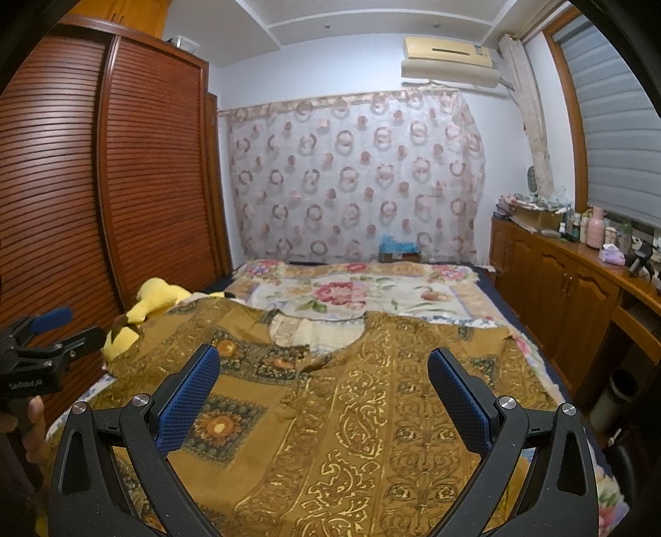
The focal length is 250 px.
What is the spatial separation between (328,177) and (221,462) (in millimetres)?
2115

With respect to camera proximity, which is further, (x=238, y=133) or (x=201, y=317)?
(x=238, y=133)

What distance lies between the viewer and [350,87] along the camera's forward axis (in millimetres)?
1733

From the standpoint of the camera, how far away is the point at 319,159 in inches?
79.02

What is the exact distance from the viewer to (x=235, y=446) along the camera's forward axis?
21.3cm

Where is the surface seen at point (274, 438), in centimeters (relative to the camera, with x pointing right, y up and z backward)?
(-5.1, -17.5, -22.7)

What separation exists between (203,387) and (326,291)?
117.2 centimetres

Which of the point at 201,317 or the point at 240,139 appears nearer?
the point at 201,317

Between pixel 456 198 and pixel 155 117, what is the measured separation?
2145 millimetres

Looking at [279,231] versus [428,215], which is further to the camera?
[279,231]

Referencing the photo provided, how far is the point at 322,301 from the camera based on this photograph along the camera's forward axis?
3.755ft

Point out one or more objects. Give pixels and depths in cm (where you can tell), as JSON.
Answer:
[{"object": "cabinet", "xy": [558, 289]}, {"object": "bed", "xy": [488, 285], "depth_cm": 116.5}]

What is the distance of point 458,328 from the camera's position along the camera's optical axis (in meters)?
0.384

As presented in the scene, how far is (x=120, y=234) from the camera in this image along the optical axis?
74.4cm

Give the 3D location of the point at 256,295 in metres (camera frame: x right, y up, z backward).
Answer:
(-0.325, -0.105, -1.207)

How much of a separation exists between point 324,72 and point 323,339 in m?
2.292

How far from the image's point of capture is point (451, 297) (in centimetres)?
107.6

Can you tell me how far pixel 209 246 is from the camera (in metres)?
1.348
